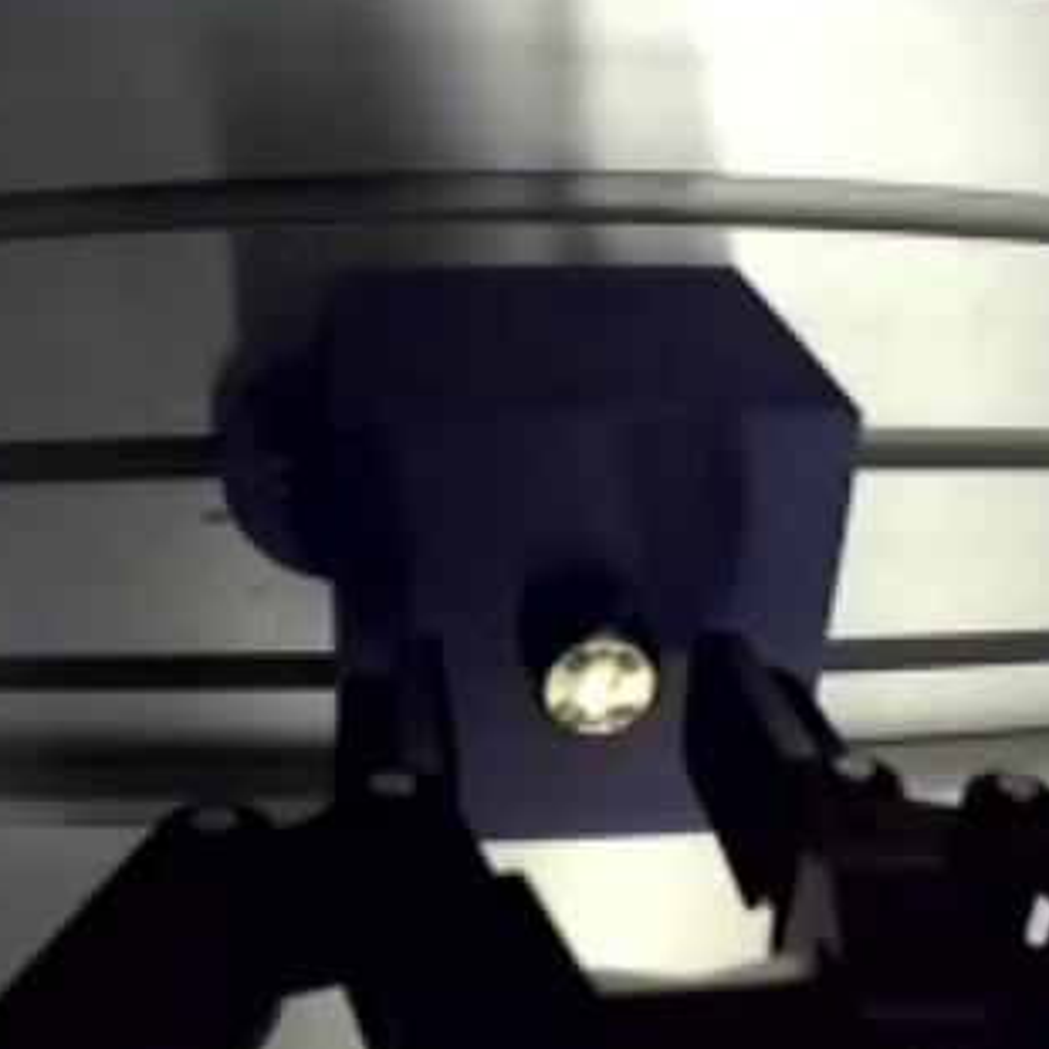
Q: How far is the bolt located at (597, 681) away from the dark blue block located at (590, 417)?
A: The straight-line distance between the bolt located at (597, 681) and the dark blue block located at (590, 417) is 3.7cm.
Q: Edge to edge, how wide is the bolt located at (597, 681)?
A: The span of the bolt located at (597, 681) from edge to edge is 1.5cm.
Q: Say the depth of the dark blue block located at (590, 417).
A: The dark blue block located at (590, 417) sits 16.9cm from the camera.
